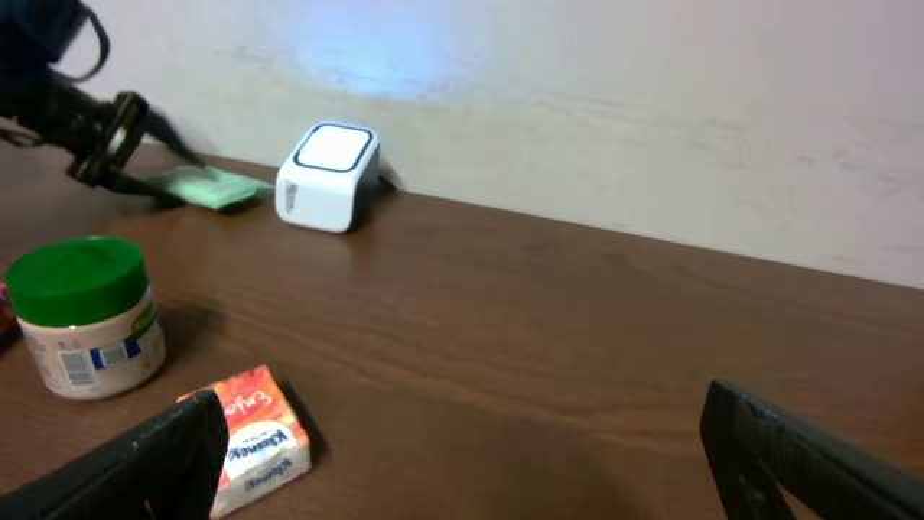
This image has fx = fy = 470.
Operator: Could you estimate how far the crinkly orange-and-white packet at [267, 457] is from the gripper's fingertips in each direction? Please give signed x, y, z in centimeters, where the axes are x right, y down, z forward.
Robot: (-9.6, 6.6, 14.1)
Operator: With x right, y down, z forward as the camera axes, give the position of the jar relative to the gripper's fingertips in centimeters.
Robot: (-20.5, -1.9, 15.6)
